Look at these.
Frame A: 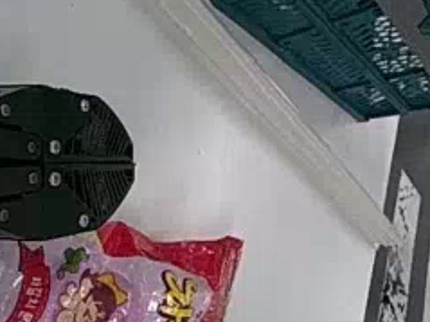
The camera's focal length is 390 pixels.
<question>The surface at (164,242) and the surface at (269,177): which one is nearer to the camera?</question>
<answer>the surface at (164,242)</answer>
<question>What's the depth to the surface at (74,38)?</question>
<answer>26 centimetres</answer>
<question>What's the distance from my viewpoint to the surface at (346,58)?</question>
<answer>39 centimetres</answer>
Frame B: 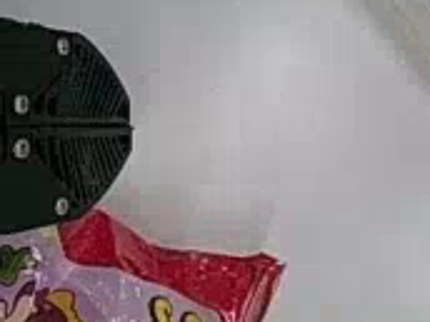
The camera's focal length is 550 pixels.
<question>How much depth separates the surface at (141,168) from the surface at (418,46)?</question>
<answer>13 centimetres</answer>
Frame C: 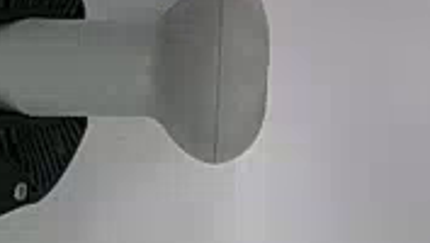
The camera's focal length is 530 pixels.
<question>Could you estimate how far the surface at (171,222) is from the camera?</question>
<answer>26 centimetres</answer>
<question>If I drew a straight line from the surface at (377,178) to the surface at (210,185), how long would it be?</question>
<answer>13 centimetres</answer>
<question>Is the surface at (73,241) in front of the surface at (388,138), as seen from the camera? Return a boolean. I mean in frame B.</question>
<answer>true</answer>
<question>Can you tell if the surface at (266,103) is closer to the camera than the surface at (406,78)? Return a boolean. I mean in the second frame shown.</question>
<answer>true</answer>
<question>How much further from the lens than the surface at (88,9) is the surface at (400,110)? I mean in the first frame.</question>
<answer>20 centimetres</answer>
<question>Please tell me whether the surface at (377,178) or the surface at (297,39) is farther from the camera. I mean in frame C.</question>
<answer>the surface at (377,178)</answer>
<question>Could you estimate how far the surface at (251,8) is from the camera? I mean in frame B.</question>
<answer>30 centimetres</answer>
